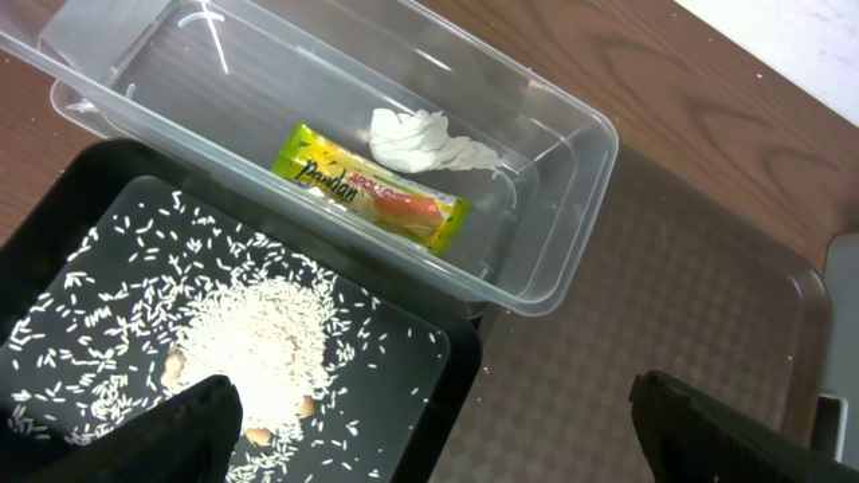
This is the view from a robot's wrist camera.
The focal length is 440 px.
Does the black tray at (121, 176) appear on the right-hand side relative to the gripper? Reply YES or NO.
NO
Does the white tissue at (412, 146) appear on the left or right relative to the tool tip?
left
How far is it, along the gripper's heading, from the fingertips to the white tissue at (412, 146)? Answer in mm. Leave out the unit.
231
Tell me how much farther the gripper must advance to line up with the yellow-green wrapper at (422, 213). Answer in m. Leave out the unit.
0.22
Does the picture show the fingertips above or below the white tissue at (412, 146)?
below
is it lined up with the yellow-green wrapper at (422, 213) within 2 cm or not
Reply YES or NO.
NO
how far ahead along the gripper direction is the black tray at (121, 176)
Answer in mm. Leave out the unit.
199
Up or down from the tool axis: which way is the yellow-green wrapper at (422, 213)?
down
